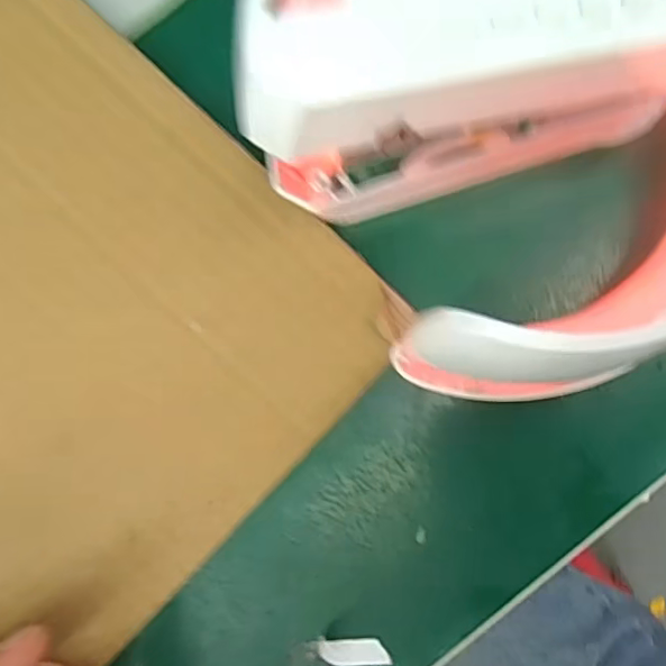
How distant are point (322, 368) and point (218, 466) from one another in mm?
51

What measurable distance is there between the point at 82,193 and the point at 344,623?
0.590 feet

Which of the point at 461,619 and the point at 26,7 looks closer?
the point at 461,619

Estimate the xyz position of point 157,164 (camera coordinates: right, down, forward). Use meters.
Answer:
(-0.059, -0.059, 0.246)

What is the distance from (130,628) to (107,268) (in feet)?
0.419

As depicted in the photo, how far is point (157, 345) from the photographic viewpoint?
0.242m

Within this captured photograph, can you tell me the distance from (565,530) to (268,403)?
115 mm

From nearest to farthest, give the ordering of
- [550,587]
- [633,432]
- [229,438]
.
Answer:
1. [633,432]
2. [229,438]
3. [550,587]

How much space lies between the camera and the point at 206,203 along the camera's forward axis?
0.241 meters

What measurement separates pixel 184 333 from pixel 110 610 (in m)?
0.102

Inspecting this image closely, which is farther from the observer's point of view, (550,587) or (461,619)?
(550,587)

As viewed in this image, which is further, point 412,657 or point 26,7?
point 26,7

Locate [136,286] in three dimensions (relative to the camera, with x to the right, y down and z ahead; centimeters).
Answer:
(-6.6, -1.5, 24.4)

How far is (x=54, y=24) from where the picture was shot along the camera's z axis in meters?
0.251

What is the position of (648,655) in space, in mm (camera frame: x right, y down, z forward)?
(190, 196, 348)

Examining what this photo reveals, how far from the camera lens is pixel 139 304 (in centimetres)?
24.4

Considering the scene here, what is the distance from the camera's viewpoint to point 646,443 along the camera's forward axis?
0.689 feet

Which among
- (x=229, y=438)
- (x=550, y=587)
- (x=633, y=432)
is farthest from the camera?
(x=550, y=587)

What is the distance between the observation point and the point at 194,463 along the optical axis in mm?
239

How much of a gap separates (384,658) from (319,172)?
170 millimetres

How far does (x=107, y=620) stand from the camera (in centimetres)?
24.3

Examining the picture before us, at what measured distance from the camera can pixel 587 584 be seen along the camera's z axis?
0.367 meters

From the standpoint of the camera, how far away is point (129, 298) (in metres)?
0.245
